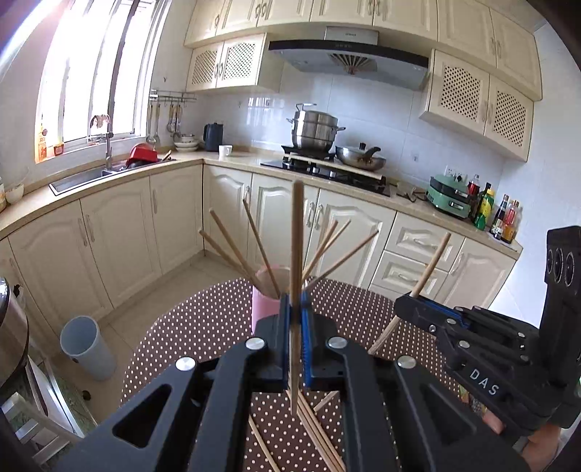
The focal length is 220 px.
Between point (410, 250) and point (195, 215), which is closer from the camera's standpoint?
point (410, 250)

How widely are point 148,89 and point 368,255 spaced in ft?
6.341

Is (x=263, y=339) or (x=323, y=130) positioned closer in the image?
(x=263, y=339)

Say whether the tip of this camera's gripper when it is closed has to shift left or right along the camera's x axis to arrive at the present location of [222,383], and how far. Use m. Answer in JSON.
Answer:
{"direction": "left", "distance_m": 0.022}

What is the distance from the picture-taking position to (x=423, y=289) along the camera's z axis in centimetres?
108.3

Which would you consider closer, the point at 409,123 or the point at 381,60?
the point at 381,60

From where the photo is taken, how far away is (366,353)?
0.072 metres

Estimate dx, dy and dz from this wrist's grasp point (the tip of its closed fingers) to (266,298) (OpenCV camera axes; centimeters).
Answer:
(-3.4, 3.8, 15.9)

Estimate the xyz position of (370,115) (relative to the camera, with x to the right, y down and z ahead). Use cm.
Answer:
(54.7, -89.2, 131.3)

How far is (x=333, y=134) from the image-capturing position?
1.244 metres

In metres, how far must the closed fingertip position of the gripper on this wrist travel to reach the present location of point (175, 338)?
0.292

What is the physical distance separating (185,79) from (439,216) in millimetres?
2127

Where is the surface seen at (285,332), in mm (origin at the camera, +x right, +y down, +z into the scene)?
(-3, 36, 87)

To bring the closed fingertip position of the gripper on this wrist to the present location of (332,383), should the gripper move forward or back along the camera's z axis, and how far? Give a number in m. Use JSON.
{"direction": "back", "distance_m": 0.065}

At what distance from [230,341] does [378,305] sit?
313 mm

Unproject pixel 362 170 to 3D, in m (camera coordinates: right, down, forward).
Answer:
(0.378, -0.395, 1.130)

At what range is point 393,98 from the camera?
119.0 cm

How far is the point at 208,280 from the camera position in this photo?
4.707 feet

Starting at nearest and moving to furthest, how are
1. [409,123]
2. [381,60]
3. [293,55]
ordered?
[381,60] → [293,55] → [409,123]

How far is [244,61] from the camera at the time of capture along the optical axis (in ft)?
3.862

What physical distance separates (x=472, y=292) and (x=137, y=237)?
6.310ft

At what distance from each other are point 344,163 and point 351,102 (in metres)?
0.566

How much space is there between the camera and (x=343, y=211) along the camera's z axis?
1.106 meters

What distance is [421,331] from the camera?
1.282ft

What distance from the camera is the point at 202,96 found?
1617 mm

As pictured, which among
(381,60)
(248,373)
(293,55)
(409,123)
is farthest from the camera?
(409,123)

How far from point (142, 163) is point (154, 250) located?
0.547 metres
